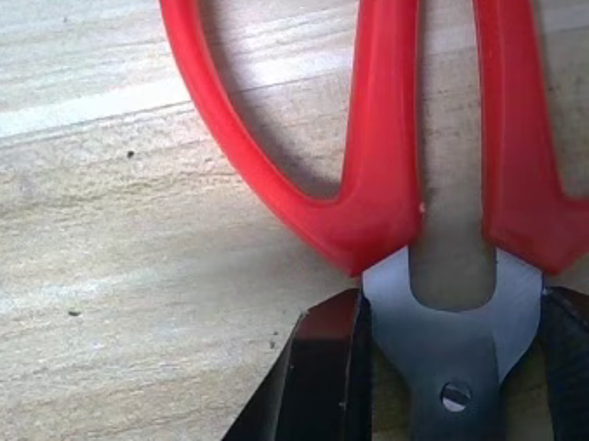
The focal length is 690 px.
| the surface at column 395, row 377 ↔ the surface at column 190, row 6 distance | 6.2 cm. |
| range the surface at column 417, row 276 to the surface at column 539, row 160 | 2.4 cm. |
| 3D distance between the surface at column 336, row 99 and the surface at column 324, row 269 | 2.6 cm. |
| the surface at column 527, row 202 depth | 9.0 cm. |
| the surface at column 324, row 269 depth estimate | 10.5 cm. |
